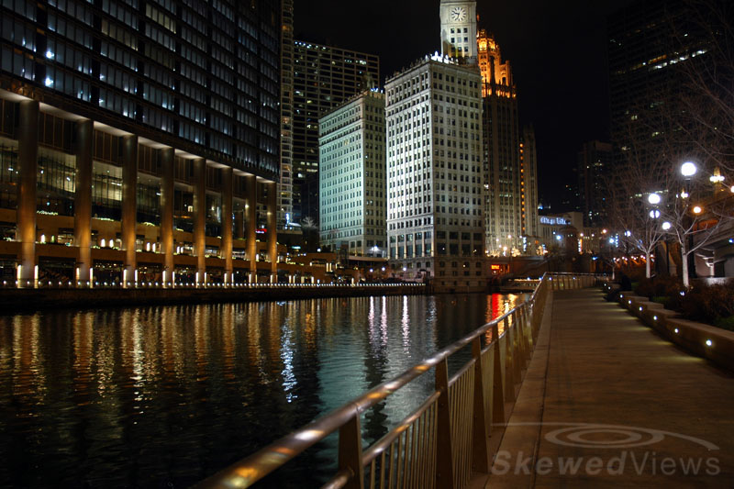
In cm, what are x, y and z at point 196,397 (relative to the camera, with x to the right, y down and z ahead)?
(-489, 440, 1686)

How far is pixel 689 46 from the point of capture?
27.8m

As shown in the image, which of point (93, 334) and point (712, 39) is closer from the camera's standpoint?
point (712, 39)

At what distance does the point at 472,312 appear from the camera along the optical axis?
62688mm

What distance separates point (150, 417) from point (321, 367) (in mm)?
8960

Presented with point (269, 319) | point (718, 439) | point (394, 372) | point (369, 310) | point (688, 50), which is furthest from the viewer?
point (369, 310)

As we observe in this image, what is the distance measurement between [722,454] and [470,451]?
3.15 metres

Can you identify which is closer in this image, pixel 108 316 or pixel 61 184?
pixel 108 316

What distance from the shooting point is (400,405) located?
52.5 ft

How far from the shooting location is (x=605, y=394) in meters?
11.1

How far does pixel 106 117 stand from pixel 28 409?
72.1 meters

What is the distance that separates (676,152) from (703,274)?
29462mm

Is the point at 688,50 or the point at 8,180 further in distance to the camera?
the point at 8,180

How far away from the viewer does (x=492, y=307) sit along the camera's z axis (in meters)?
72.9

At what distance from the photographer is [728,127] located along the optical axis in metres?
36.1

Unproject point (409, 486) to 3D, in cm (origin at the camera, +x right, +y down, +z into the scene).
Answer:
(33, 185, 448)

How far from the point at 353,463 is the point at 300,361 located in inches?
844

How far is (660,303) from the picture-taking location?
95.3 feet

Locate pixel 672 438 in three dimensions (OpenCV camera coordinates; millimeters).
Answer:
(4085, 2605, 7863)

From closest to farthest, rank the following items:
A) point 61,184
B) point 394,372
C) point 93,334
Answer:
point 394,372, point 93,334, point 61,184

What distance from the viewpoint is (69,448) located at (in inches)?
471

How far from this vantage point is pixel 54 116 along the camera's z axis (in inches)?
2901

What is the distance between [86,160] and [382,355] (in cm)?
6292
